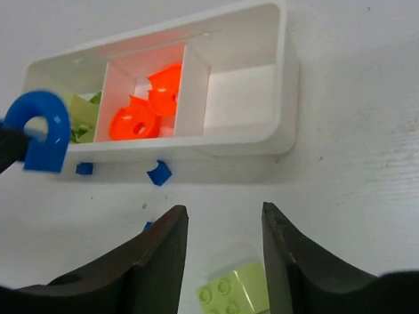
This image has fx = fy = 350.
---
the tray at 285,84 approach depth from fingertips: 10 cm
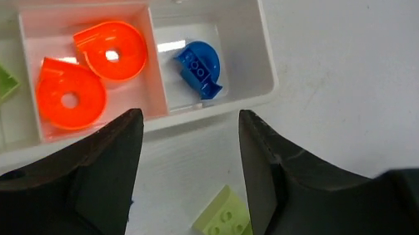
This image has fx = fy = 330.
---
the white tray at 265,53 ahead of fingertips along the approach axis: 10 cm
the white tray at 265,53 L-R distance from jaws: right 5 cm
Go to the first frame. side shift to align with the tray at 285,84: right 4 cm
